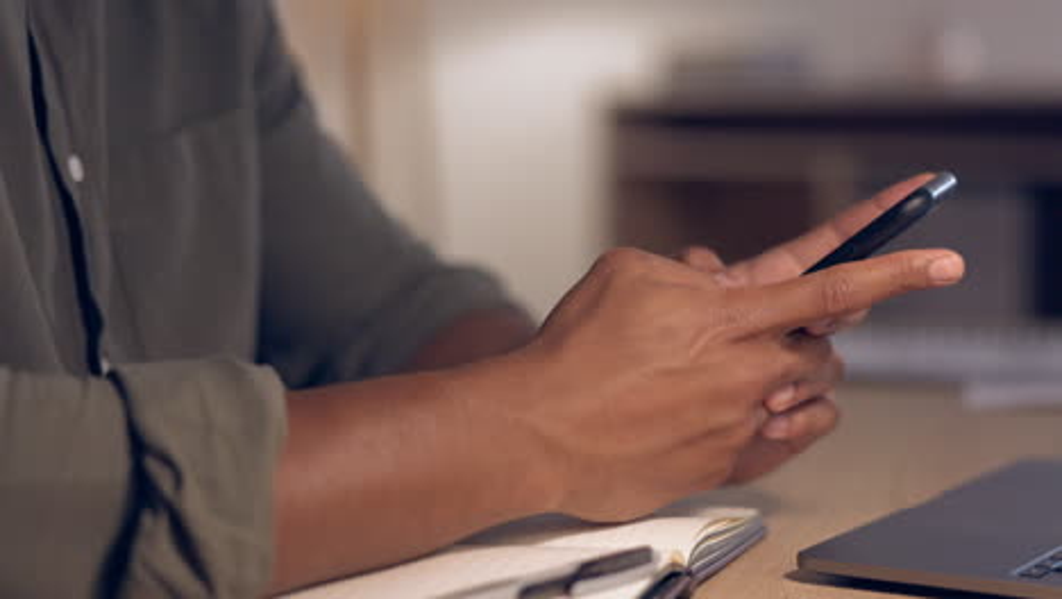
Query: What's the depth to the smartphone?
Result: 0.962 metres
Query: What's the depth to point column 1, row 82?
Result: 1.042 metres
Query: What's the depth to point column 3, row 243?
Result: 0.990 metres
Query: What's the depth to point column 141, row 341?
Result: 1.163 metres
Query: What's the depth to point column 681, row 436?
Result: 0.930 metres
